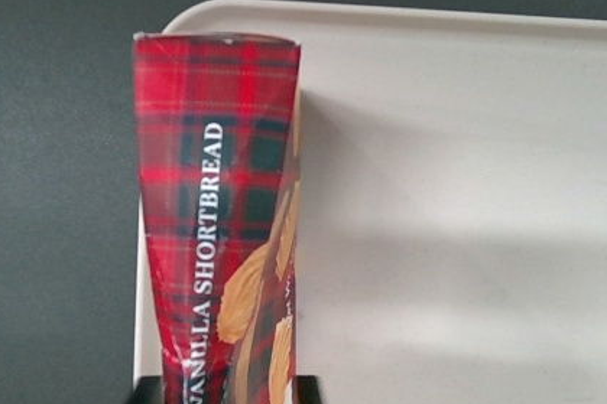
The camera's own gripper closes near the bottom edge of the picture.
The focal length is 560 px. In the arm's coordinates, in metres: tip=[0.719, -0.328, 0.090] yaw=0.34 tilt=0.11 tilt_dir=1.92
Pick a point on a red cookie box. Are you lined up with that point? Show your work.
Red cookie box: at (217, 300)
Where the gripper would land: (222, 400)
Gap right in the picture: about 0.002 m
Gap up in the picture: about 0.034 m
Picture right, in the arm's axes = (cos(yaw), sin(yaw)) = (cos(0.34), sin(0.34)) = (0.943, 0.333)
Picture up, in the arm's axes = (-sin(yaw), cos(yaw)) = (-0.333, 0.943)
Move = gap right * picture right + gap up * picture up = 0.002 * (0.943, 0.333) + 0.034 * (-0.333, 0.943) = (-0.009, 0.033) m
Target = tip + move = (0.719, -0.328) + (-0.009, 0.033) = (0.710, -0.295) m
Distance to move = sqrt((-0.009)^2 + 0.033^2) = 0.034 m
Lined up (within 0.02 m)? 0.034 >= 0.02, so no
